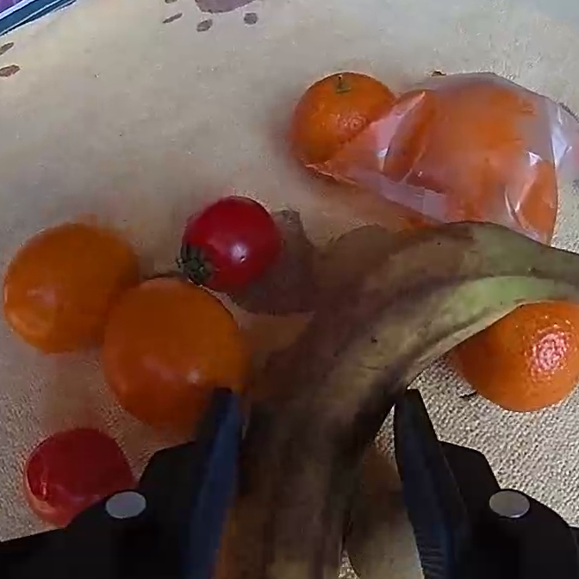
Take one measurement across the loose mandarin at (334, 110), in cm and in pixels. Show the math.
True span ≈ 3.8 cm
Edges: (291, 148), (373, 77)
Apparent span = √((373 − 291)² + (148 − 77)²) = 108 px
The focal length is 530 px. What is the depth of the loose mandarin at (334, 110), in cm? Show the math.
Depth = focal length × true span / apparent span = 530 × 3.8 / 108 = 18.6 cm
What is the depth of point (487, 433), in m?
0.138
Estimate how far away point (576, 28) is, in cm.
24.8
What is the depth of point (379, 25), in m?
0.253
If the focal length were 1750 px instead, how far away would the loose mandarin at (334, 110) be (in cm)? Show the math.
Depth = focal length × true span / apparent span = 1750 × 3.8 / 108 = 61.6 cm
